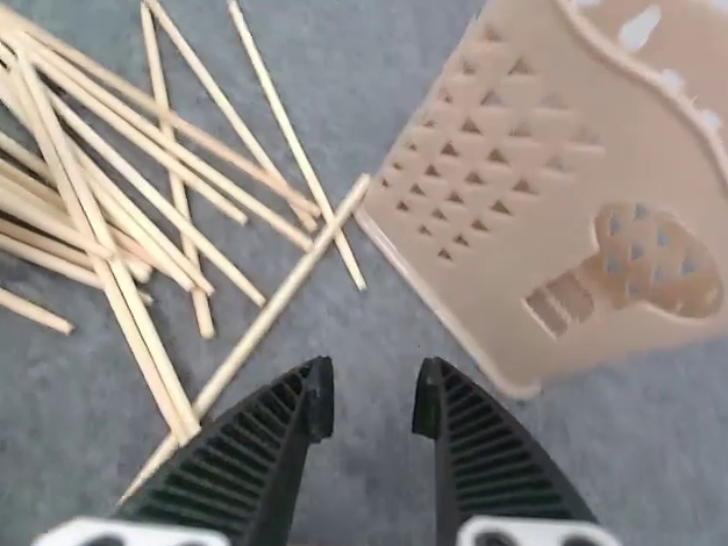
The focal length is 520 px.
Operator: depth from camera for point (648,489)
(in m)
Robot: Approximately 0.277 m.
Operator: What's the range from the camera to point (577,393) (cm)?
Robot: Point (577,393) sits about 28.5 cm away.
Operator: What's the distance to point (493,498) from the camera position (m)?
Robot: It's 0.083 m away.
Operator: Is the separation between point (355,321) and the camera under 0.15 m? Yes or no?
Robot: No.
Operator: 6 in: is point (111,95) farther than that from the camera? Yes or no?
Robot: Yes.
